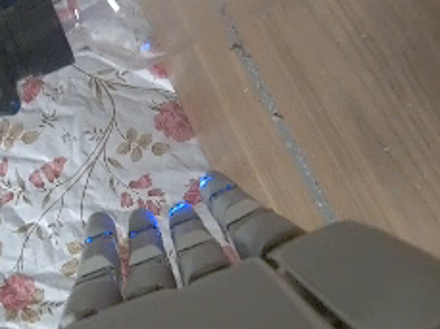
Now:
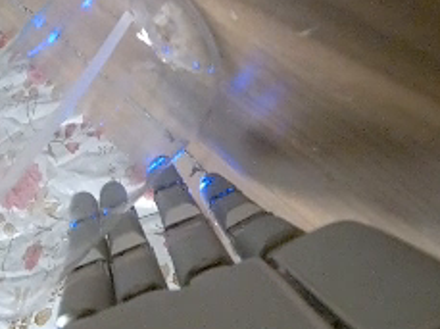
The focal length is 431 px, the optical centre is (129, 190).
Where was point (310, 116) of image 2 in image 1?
[375, 10]
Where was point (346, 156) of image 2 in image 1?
[384, 45]
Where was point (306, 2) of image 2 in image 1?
out of view
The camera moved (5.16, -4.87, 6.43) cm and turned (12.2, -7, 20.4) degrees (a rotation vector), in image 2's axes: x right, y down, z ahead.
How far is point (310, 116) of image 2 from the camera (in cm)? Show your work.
Match in image 1: (375, 10)
Lens distortion: small, but non-square pixels can throw off triangulation
Estimated depth ≈ 11.8 cm
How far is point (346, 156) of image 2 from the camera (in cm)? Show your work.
Match in image 1: (384, 45)
Lens distortion: small, but non-square pixels can throw off triangulation
Estimated depth ≈ 11.8 cm
